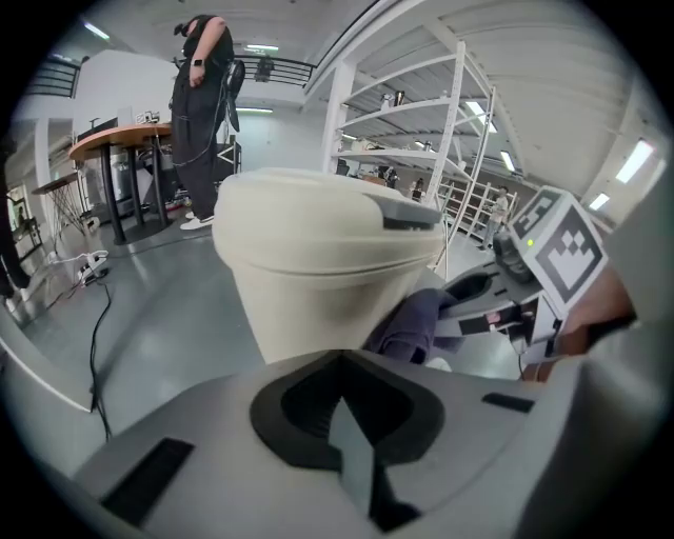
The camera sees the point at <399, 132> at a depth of 61 in.
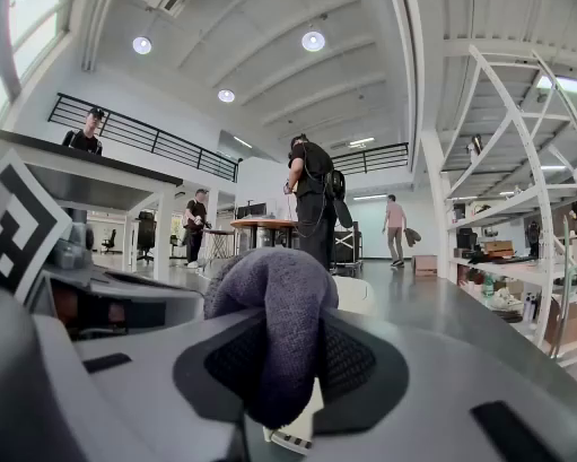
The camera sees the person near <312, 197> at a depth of 58 in.
